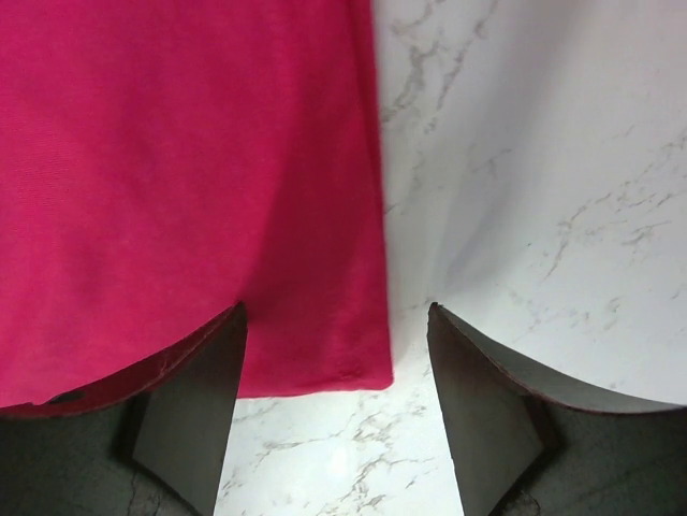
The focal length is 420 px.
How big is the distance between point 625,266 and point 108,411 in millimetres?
169

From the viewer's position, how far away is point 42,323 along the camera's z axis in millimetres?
151

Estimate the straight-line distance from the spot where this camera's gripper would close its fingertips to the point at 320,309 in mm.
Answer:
9

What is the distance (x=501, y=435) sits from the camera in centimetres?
8.3

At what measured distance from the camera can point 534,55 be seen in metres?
0.117

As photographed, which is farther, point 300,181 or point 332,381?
point 332,381

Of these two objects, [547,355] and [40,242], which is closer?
[40,242]

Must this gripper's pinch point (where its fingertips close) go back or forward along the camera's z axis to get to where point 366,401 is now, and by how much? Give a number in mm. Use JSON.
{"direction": "forward", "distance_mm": 33}

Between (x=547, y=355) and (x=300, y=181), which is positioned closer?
(x=300, y=181)

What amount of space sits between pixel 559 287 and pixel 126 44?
162mm

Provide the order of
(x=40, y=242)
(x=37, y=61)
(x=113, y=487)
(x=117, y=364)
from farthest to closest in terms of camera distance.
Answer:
1. (x=117, y=364)
2. (x=40, y=242)
3. (x=37, y=61)
4. (x=113, y=487)

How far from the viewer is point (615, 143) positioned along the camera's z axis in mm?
131

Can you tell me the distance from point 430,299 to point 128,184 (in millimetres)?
110

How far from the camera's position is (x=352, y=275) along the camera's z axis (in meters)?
0.149

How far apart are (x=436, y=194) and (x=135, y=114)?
9.3 cm

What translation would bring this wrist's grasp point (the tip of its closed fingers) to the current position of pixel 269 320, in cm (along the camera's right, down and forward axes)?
(-2.5, 0.2, 0.8)

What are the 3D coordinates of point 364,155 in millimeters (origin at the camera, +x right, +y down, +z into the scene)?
(7, -31, 127)

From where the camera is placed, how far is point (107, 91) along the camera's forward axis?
4.54 inches

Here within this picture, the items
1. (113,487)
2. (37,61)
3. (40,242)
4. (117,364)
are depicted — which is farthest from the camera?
(117,364)

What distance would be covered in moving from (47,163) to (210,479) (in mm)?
102

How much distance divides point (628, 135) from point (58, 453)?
0.526 ft

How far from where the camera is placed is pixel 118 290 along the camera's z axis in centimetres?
14.6

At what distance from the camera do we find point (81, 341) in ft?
0.512

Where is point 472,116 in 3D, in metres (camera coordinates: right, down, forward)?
(0.039, -0.042, 0.125)

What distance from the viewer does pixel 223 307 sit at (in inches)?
6.03

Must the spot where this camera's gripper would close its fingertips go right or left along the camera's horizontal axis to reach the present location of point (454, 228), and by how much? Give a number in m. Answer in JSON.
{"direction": "right", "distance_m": 0.040}

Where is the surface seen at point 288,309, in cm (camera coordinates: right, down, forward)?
(-2.0, 1.8, 15.4)
